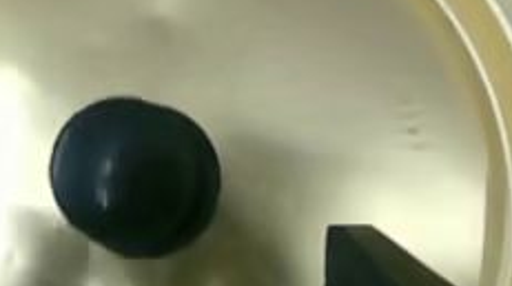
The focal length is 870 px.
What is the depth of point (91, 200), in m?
0.134
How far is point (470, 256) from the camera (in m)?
0.154
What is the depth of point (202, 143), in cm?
14.3
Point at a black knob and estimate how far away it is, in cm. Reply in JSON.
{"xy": [131, 162], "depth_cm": 13.4}
